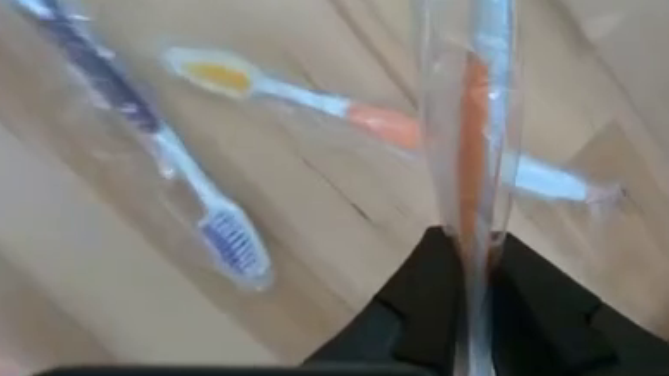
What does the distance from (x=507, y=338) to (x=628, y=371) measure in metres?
0.029

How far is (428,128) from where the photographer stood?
0.222 meters

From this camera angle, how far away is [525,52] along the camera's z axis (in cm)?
21.8

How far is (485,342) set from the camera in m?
0.094

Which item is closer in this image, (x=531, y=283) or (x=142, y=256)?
(x=531, y=283)

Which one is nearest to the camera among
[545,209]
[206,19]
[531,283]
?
[531,283]

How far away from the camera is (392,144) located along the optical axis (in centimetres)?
22.2

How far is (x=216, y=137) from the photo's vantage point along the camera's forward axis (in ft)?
0.711

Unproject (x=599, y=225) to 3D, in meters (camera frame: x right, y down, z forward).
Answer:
(0.118, 0.017, 0.236)

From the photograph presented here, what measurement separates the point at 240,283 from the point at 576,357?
0.182 meters

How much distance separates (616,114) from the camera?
22.6 centimetres

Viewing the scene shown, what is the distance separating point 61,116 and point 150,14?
0.047 m

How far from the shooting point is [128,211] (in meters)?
0.219

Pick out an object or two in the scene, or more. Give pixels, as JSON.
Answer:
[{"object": "wrapped orange toothbrush", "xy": [468, 138]}]

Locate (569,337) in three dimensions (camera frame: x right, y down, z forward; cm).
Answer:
(2.7, 1.7, 6.3)

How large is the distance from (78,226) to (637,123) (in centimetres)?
22.8

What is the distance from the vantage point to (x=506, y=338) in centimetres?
8.3
